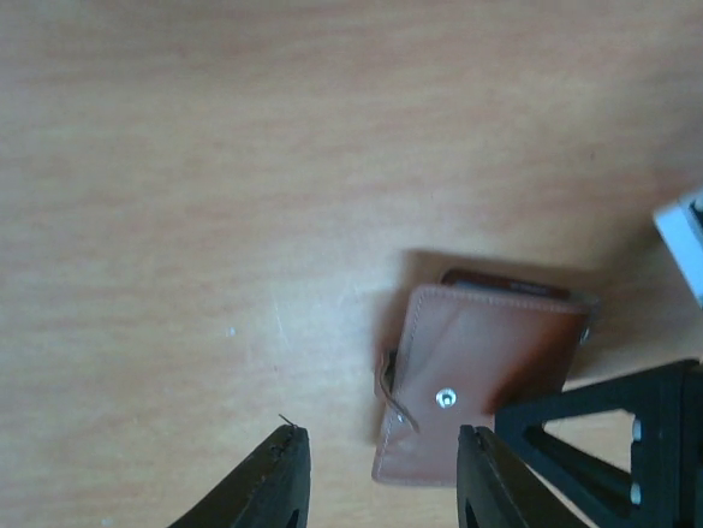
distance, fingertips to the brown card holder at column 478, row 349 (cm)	11
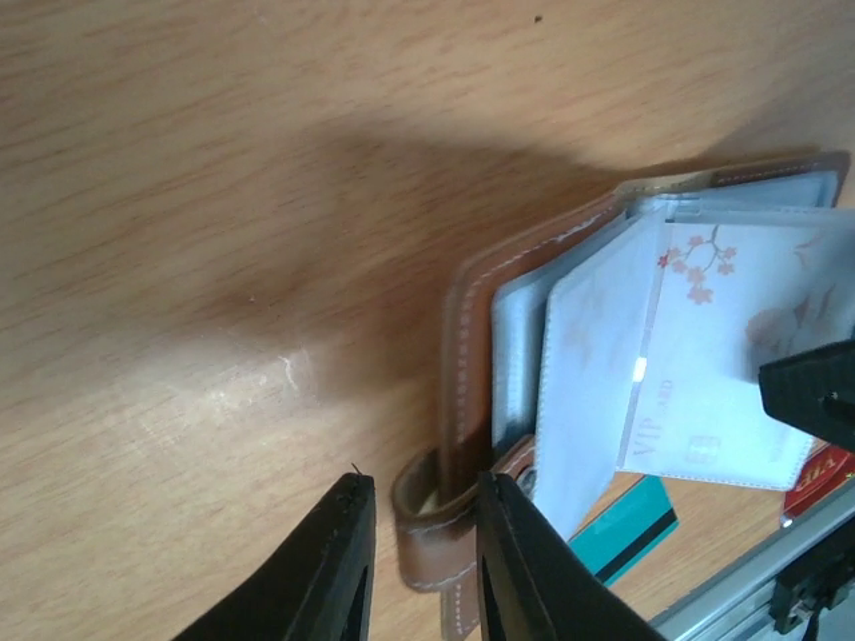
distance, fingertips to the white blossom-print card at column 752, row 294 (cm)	10
